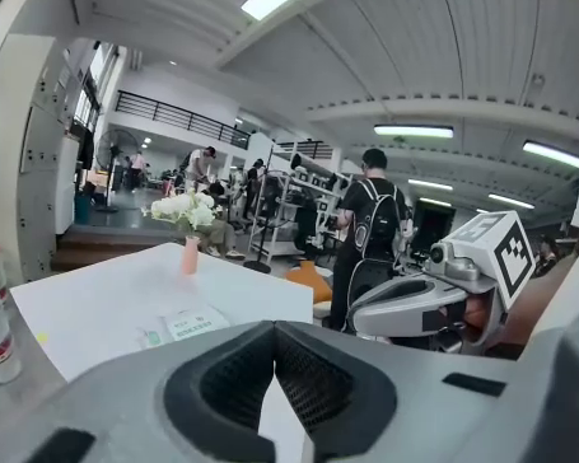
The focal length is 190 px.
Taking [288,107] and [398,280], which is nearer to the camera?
[398,280]

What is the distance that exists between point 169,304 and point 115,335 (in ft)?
0.57

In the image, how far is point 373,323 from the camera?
0.514ft

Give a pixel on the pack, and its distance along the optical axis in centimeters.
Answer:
[190, 323], 36.0 centimeters

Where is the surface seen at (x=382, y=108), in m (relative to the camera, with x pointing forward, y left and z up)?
(2.499, -1.447, 1.845)

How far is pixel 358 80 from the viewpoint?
218.9 centimetres

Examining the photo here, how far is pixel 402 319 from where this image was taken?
0.484ft

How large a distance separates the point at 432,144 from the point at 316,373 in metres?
4.73

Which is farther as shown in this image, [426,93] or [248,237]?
[248,237]

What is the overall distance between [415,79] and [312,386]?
3.04m

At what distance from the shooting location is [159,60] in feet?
12.92

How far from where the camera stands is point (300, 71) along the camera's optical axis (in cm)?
226.4

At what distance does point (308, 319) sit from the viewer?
0.57 metres

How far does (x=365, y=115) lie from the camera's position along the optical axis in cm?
281.6

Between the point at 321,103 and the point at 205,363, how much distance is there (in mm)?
3888

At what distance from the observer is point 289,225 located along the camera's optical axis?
354.4 cm

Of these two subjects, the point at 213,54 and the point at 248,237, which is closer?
the point at 213,54

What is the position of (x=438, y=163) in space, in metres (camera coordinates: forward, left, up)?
(3.759, -3.469, 1.534)
